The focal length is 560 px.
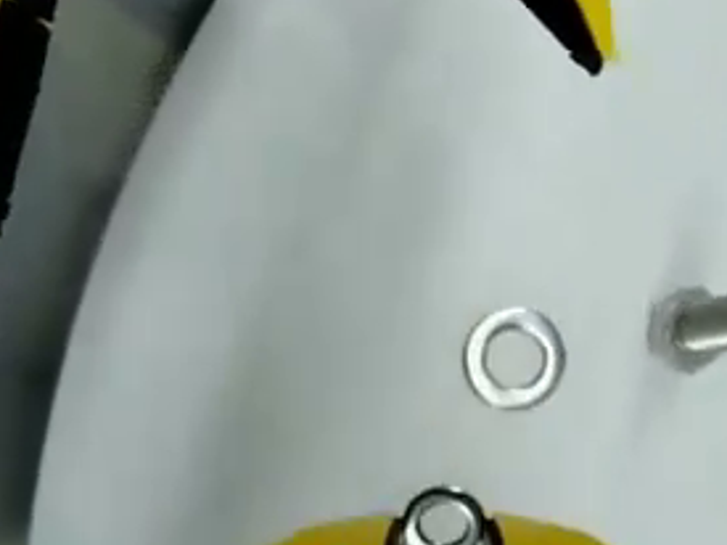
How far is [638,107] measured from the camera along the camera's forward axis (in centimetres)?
20.0

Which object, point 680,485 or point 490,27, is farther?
point 490,27

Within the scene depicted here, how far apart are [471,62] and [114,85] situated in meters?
0.147

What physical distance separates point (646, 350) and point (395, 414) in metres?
0.094

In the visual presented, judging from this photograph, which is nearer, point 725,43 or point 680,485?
point 680,485

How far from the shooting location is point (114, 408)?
0.192m

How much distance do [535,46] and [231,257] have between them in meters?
0.145

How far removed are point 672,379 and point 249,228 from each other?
165 mm

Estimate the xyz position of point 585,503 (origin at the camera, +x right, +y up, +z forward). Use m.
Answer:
(0.078, -0.083, 0.177)

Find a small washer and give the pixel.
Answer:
(440, 525)

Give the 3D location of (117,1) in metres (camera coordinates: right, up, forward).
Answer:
(-0.106, 0.113, 0.201)

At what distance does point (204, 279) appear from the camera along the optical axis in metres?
0.198

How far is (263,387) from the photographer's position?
0.624 ft

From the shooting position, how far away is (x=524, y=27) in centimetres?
20.8

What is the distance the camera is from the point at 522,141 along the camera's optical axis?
0.200 metres

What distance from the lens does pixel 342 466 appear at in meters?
0.184

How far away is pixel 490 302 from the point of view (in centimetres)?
19.1
